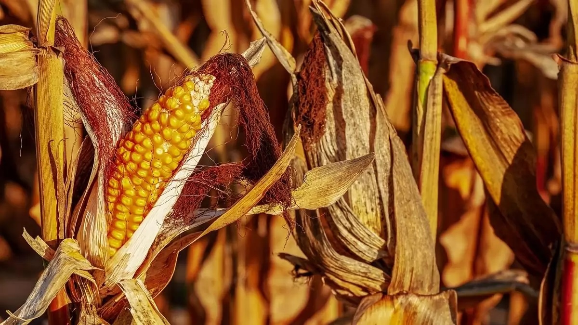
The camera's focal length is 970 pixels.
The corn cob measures 2 inches across.
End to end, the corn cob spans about 7 inches.
